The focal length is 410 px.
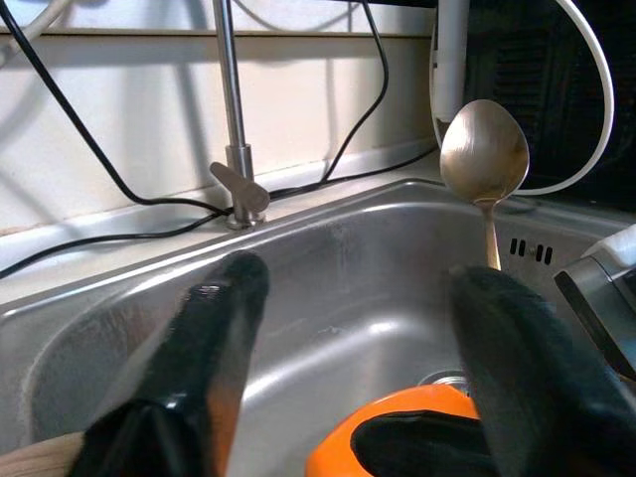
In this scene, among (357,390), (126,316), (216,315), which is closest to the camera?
(216,315)

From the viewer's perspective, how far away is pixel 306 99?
55.2 cm

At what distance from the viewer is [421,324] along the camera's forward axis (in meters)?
0.563

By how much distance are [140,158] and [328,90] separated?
0.276 meters

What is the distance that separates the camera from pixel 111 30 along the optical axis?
0.367 m

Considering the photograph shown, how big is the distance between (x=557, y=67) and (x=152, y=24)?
434 mm

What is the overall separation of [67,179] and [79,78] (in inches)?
3.89

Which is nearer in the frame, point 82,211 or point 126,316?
point 126,316

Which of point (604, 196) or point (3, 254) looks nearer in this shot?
point (3, 254)

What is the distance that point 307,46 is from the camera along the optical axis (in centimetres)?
52.8

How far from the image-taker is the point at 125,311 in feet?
1.132

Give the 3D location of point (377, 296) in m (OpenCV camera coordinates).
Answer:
(0.080, 0.083, 0.567)

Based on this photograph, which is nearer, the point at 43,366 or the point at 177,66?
the point at 43,366

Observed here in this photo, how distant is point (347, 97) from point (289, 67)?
0.364 feet

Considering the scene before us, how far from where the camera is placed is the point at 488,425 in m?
0.081

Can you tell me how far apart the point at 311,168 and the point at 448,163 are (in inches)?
14.75

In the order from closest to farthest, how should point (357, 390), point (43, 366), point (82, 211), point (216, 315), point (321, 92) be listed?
point (216, 315) → point (43, 366) → point (82, 211) → point (357, 390) → point (321, 92)

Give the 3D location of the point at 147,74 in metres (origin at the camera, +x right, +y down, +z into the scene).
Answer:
(-0.181, -0.172, 0.419)

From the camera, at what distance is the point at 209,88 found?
1.519 feet

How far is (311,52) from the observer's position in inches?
21.08

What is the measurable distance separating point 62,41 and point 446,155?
0.364m

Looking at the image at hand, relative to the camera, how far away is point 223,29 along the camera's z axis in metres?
0.386

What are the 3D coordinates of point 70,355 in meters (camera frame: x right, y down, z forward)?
(-0.183, 0.086, 0.292)
